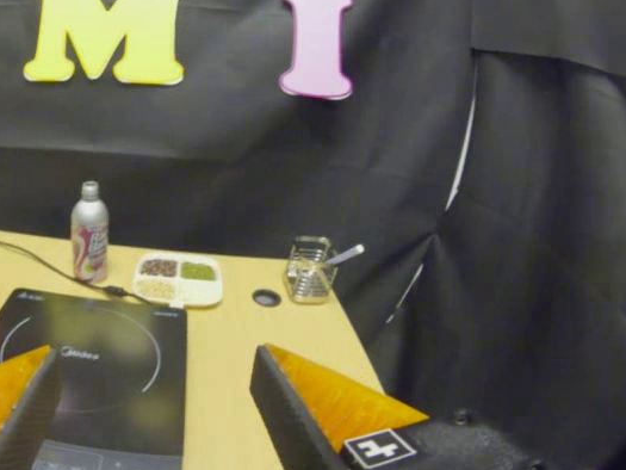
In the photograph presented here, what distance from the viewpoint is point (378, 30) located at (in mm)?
760

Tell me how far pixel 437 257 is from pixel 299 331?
567 millimetres

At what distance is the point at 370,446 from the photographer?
8.1 centimetres

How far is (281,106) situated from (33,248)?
618 mm

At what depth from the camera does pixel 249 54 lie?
707 mm

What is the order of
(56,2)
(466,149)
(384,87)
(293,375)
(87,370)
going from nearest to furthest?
1. (293,375)
2. (87,370)
3. (56,2)
4. (384,87)
5. (466,149)

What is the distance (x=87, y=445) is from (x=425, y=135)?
93.6 centimetres

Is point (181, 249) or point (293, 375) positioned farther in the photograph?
point (181, 249)

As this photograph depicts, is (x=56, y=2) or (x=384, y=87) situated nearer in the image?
(x=56, y=2)

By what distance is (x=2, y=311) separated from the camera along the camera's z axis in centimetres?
39.2

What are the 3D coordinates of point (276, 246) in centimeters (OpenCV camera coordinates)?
(-8.8, 3.0, 91.7)

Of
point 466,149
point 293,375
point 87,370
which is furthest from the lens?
point 466,149

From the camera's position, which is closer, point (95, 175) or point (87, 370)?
point (87, 370)

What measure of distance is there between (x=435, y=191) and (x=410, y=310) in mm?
380

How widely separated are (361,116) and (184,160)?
41.5 cm

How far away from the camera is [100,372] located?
36.4 cm

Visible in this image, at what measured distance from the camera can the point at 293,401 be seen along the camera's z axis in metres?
0.110

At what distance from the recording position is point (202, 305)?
594 millimetres

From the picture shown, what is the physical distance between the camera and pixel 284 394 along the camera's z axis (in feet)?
0.377

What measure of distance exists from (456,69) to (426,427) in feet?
3.244

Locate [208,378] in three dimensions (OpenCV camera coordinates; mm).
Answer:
(-120, 214, 457)

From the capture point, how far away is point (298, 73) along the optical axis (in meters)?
0.748

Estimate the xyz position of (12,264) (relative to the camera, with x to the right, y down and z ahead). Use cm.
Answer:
(-53.6, 7.5, 54.1)
